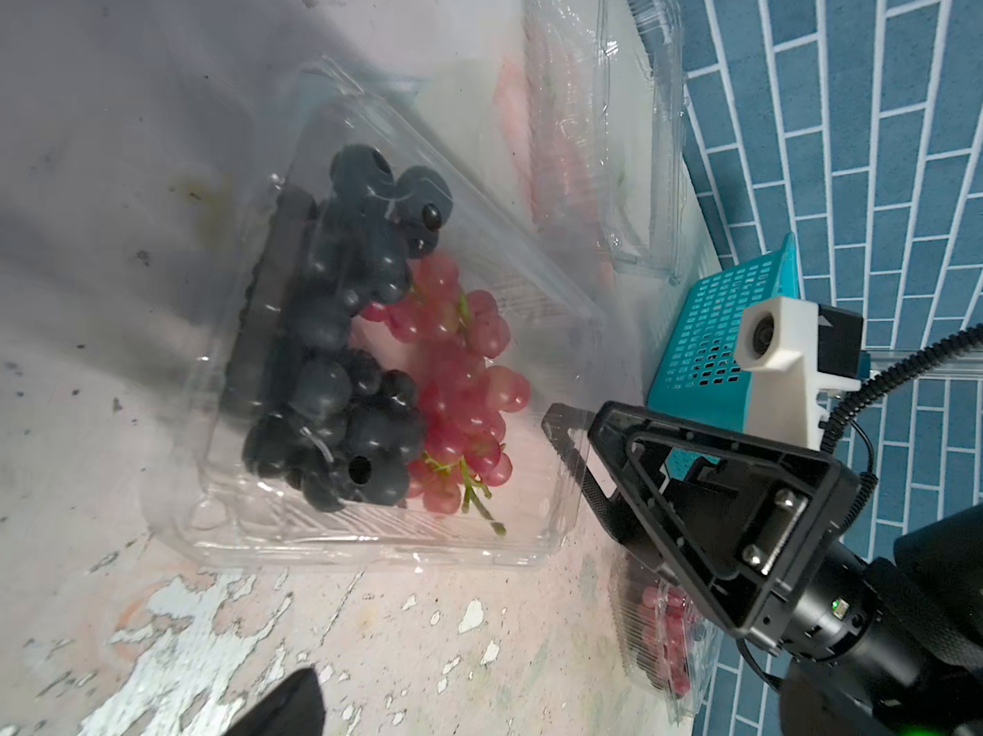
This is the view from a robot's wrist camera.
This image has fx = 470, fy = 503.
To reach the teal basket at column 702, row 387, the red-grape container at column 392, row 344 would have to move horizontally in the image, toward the right.
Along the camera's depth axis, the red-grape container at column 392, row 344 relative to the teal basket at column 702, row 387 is closer.
